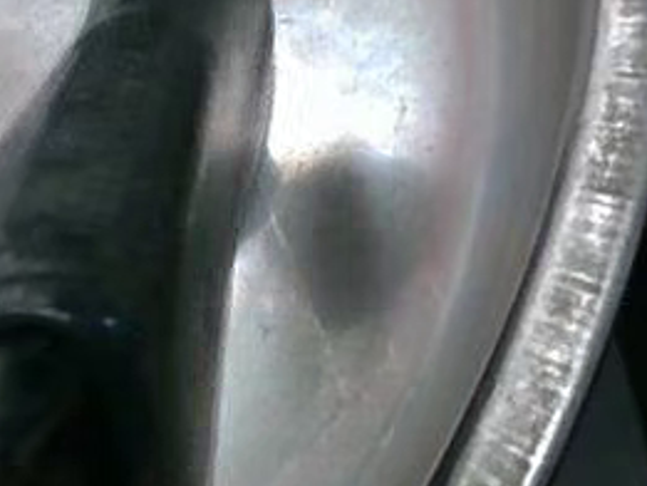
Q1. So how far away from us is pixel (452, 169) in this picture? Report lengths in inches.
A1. 4.1 inches, roughly.

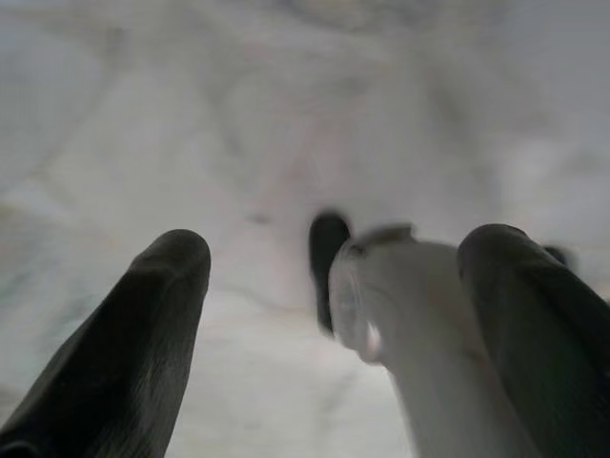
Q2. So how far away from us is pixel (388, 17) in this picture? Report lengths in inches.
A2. 22.5 inches, roughly.

